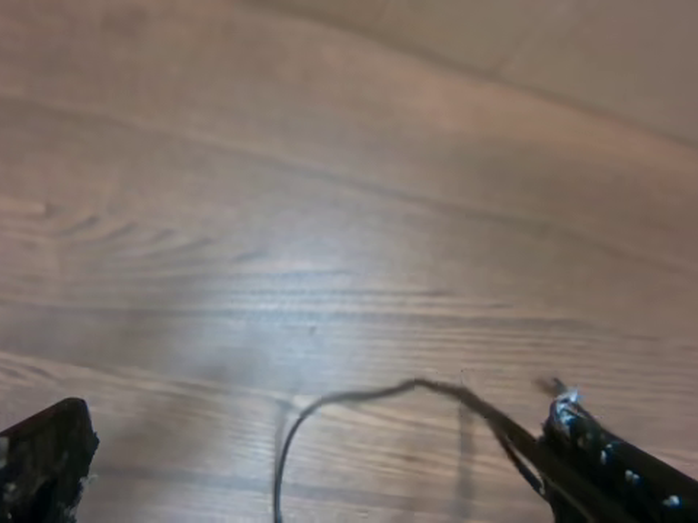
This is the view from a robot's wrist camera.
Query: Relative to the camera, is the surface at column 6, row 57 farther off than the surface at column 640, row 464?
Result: Yes.
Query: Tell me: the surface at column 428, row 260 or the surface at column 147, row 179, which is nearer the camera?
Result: The surface at column 147, row 179.
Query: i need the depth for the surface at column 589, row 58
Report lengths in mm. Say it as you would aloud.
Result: Five hundred four millimetres.
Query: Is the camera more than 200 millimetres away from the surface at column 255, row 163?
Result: Yes.
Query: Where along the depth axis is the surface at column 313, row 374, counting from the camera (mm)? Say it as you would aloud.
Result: Four hundred nineteen millimetres.
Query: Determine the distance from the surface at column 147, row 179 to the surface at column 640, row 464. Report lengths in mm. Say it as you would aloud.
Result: Four hundred thirteen millimetres.
